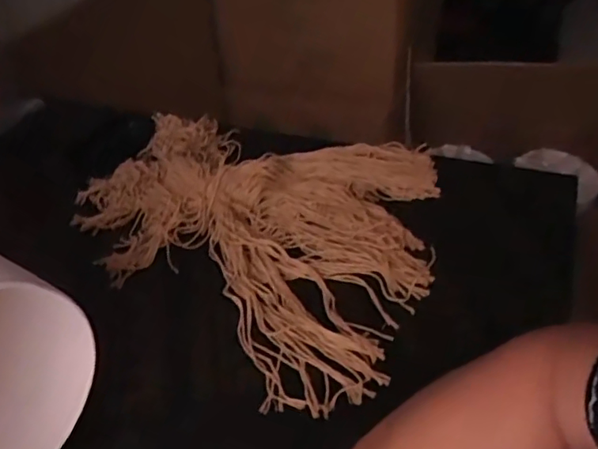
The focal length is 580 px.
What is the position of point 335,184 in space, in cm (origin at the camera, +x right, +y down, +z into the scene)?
(3.7, -4.0, 58.7)

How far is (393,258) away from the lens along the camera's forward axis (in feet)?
1.67

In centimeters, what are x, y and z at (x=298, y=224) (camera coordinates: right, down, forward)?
(0.0, 0.0, 55.6)

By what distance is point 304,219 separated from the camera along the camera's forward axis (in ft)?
1.85

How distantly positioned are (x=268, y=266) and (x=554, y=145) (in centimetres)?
94.0

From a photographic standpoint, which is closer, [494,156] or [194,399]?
[194,399]

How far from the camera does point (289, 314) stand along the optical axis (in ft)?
1.56

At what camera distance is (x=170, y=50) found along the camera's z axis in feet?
5.11

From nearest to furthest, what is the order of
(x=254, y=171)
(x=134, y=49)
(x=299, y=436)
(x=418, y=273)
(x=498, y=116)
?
(x=299, y=436), (x=418, y=273), (x=254, y=171), (x=498, y=116), (x=134, y=49)

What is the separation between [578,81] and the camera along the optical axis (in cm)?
111.9

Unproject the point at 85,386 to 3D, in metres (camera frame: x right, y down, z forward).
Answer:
(-0.146, 0.111, 0.399)

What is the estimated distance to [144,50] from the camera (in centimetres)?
152.7

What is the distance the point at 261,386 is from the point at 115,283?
180 millimetres

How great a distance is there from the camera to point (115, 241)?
562mm

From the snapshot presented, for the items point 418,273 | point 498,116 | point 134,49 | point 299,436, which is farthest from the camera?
point 134,49

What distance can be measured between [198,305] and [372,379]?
0.537ft

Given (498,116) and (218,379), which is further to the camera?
(498,116)

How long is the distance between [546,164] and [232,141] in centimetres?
77.3

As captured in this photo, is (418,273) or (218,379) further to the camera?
(418,273)

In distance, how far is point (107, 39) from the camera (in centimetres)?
147.3

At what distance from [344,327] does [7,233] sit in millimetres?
444

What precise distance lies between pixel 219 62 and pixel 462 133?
0.70 m

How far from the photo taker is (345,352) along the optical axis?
1.454 ft
